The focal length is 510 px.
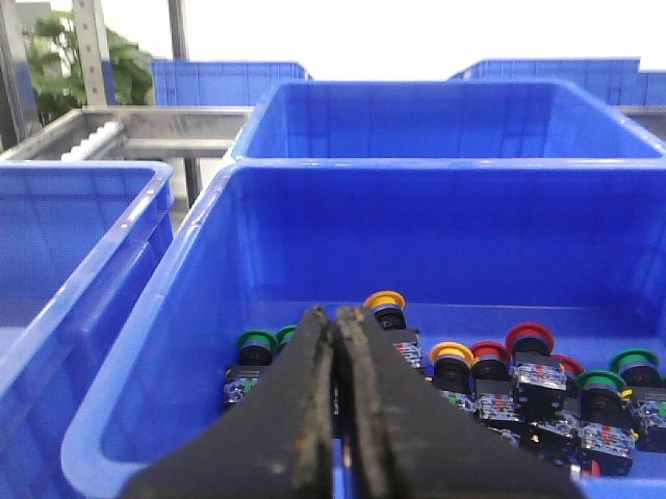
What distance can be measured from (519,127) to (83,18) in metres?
1.07

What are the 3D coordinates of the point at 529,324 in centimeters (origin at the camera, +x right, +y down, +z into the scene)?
(16.6, 8.4, 43.6)

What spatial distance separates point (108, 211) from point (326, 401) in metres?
0.47

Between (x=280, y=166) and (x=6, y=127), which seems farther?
(x=6, y=127)

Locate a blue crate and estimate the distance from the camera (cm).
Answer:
(437,222), 48.7 cm

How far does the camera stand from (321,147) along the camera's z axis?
0.78 meters

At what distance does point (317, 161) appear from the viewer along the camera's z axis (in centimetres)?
47.1

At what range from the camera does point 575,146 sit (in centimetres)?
66.8

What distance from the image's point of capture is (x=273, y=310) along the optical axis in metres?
0.53

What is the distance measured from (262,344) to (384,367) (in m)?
0.38

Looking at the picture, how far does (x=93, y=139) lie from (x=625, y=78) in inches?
52.51

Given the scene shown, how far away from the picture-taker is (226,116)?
1110 mm

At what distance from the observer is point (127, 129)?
1131mm

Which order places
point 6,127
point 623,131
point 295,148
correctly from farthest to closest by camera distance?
point 6,127, point 295,148, point 623,131

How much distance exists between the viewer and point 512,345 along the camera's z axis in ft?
1.44

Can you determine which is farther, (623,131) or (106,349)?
(623,131)

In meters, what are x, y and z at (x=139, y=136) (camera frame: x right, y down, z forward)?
(-0.429, -0.199, 1.136)

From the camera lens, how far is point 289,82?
74.0cm
